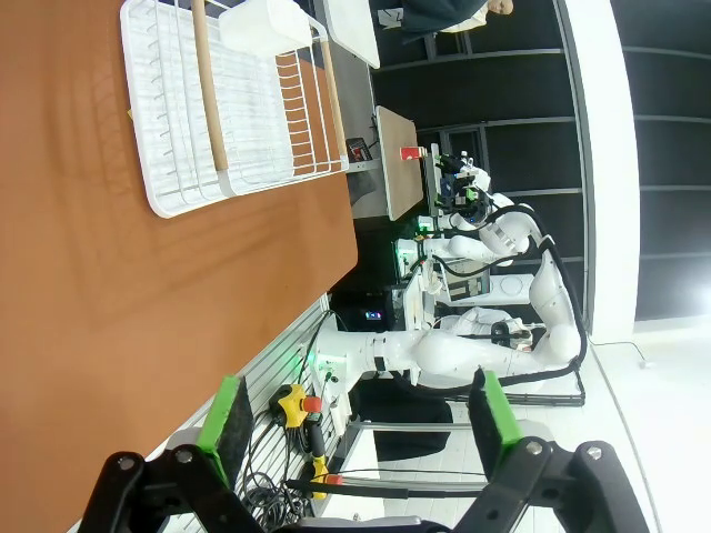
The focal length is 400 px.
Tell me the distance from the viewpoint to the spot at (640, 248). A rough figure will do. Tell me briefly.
14 ft or so.
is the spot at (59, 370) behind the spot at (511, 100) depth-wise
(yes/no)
no
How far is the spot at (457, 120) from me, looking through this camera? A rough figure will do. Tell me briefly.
About 15 ft from the camera.
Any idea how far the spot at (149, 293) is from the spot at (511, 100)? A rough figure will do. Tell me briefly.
Around 16 ft.
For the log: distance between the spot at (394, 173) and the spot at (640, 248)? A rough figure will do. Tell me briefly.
~13 ft
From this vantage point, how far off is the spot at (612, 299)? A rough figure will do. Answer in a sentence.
The depth is 14 ft.
